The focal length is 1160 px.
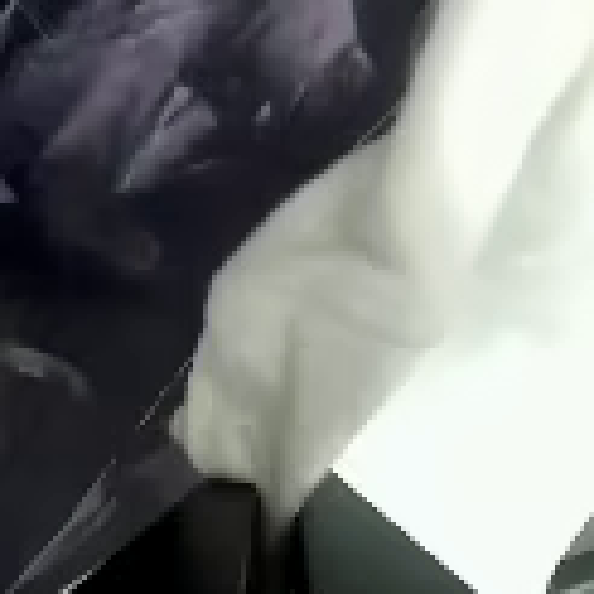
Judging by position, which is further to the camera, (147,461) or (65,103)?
(147,461)

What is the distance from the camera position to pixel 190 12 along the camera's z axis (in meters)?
0.161

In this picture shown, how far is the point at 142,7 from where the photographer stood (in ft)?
0.513

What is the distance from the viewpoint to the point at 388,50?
18.8 centimetres

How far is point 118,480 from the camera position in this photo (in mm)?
217

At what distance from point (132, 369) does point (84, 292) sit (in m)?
0.023

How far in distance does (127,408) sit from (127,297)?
2.6cm

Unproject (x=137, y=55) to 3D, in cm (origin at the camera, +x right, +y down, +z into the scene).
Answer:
(-2.2, -3.4, 16.1)

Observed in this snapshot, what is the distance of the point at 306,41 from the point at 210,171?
25 millimetres

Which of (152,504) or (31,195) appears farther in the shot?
(152,504)

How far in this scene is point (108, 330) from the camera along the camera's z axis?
19.1 centimetres

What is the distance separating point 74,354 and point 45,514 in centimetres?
3.8

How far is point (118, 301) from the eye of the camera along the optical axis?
18.8 centimetres

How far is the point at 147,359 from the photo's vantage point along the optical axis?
0.201 m

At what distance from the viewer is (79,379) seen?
7.65 inches

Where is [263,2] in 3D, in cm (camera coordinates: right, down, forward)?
(-0.5, -4.3, 16.7)

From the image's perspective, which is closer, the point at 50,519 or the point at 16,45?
the point at 16,45

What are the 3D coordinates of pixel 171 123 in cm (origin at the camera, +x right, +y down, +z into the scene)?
(-1.9, -2.6, 17.2)

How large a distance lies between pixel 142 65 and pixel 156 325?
2.01 inches

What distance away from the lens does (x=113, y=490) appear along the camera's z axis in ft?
0.714
